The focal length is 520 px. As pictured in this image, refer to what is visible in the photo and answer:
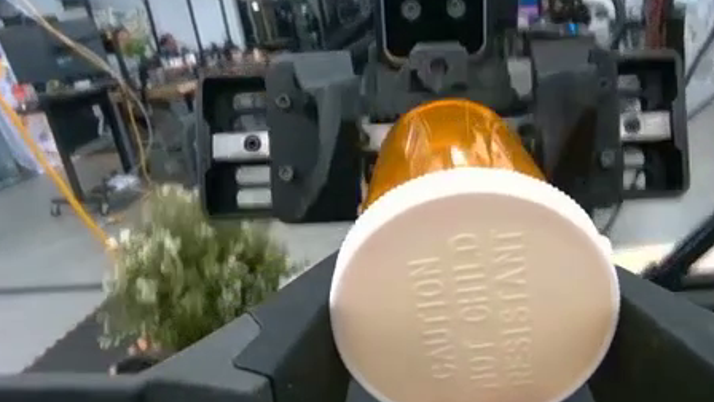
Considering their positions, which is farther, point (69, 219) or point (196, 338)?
point (69, 219)

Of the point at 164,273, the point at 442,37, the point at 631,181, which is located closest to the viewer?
the point at 631,181

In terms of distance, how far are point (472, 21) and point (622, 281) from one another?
158 millimetres

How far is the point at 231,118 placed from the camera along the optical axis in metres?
0.215

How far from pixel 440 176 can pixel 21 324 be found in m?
3.064

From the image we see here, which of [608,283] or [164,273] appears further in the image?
[164,273]

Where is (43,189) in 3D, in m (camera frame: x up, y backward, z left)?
(0.109, -4.809, 2.733)

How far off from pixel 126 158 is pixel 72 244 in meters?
1.013

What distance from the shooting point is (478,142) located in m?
0.098

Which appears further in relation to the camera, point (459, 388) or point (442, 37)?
point (442, 37)

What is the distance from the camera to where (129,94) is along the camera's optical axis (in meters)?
4.282

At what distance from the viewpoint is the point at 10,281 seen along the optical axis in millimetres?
3132

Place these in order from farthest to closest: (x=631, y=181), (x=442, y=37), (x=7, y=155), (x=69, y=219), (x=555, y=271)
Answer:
(x=7, y=155) > (x=69, y=219) > (x=442, y=37) > (x=631, y=181) > (x=555, y=271)

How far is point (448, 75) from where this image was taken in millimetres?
200

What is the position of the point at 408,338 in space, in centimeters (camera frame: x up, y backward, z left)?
(-2.1, -7.8, -0.8)

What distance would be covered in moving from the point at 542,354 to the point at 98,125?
188.36 inches

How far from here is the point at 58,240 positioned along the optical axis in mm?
3673

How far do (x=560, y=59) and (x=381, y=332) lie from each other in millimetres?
136

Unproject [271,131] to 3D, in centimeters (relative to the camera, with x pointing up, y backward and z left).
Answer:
(2.5, -19.0, 3.0)

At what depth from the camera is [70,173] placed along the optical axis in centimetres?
414.0

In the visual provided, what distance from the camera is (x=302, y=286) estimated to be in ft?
0.295

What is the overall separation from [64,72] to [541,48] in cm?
456.4

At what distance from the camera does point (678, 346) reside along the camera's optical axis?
64 millimetres
